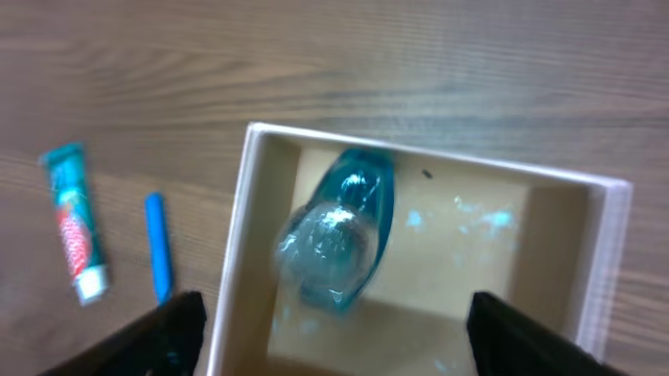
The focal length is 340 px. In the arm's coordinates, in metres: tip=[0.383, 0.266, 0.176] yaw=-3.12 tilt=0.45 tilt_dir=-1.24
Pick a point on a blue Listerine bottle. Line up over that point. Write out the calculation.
Blue Listerine bottle: at (332, 236)
Spot straight below the gripper: (355, 253)
Gap right in the picture ~ -0.012 m
Gap up in the picture ~ 0.008 m
Picture right, in the arm's axes = (cos(yaw), sin(yaw)) = (cos(-3.12), sin(-3.12)) = (-1.000, -0.022)
Picture up, in the arm's axes = (-sin(yaw), cos(yaw)) = (0.022, -1.000)
Move = gap right * picture right + gap up * picture up = -0.012 * (-1.000, -0.022) + 0.008 * (0.022, -1.000) = (0.012, -0.008) m
Goal = tip + move = (0.383, 0.266) + (0.012, -0.008) = (0.395, 0.258) m
Distance to move = sqrt(0.012**2 + (-0.008)**2) = 0.014 m
Lined up already (within 0.02 m)? 0.014 < 0.02, so yes
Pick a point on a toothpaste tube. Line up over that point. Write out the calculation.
Toothpaste tube: at (61, 161)
Spot straight below the gripper: (355, 253)
Gap right in the picture ~ -0.289 m
Gap up in the picture ~ 0.057 m
Picture right, in the arm's axes = (cos(yaw), sin(yaw)) = (cos(-3.12), sin(-3.12)) = (-1.000, -0.022)
Picture up, in the arm's axes = (-sin(yaw), cos(yaw)) = (0.022, -1.000)
Move = gap right * picture right + gap up * picture up = -0.289 * (-1.000, -0.022) + 0.057 * (0.022, -1.000) = (0.290, -0.051) m
Goal = tip + move = (0.383, 0.266) + (0.290, -0.051) = (0.673, 0.215) m
Distance to move = sqrt(0.290**2 + (-0.051)**2) = 0.294 m
Lined up already (within 0.02 m)? 0.294 >= 0.02, so no
